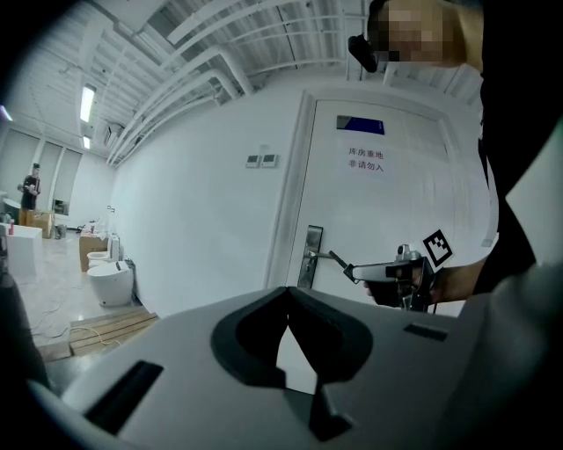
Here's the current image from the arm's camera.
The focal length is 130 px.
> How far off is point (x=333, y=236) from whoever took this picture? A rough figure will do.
Somewhere near 61 cm.
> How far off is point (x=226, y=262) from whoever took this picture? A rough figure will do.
Somewhere near 76 cm.
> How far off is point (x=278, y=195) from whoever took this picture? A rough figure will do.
Somewhere near 70 cm.
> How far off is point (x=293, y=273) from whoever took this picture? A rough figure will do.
Somewhere near 65 cm.
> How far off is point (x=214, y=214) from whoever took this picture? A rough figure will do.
Somewhere near 83 cm.
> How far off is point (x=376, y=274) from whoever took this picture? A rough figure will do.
Somewhere near 21 cm.
